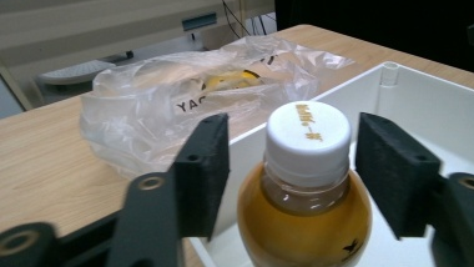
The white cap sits 78 mm from the camera.
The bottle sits 81 mm from the camera.
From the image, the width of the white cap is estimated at 22 mm.
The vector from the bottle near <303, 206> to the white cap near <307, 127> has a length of 24 mm.
